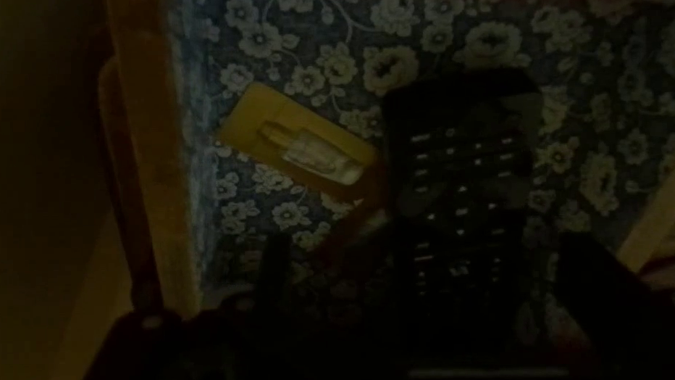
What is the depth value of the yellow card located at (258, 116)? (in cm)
19.9 cm

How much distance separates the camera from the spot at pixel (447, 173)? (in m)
0.195 m

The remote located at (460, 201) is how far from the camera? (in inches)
8.1 in

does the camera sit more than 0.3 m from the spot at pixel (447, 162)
nope

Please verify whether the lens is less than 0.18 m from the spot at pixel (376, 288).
nope

